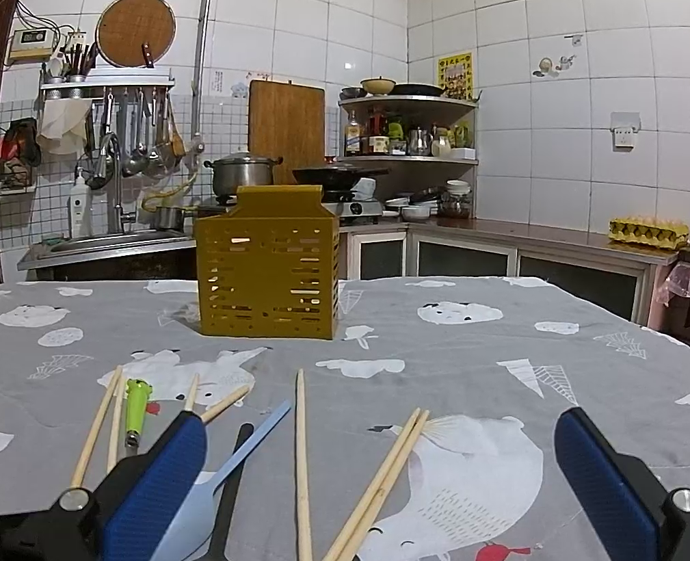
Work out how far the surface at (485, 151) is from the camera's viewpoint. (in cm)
208.5 centimeters, roughly.
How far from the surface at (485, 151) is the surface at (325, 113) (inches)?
I'd say 34.5 inches.
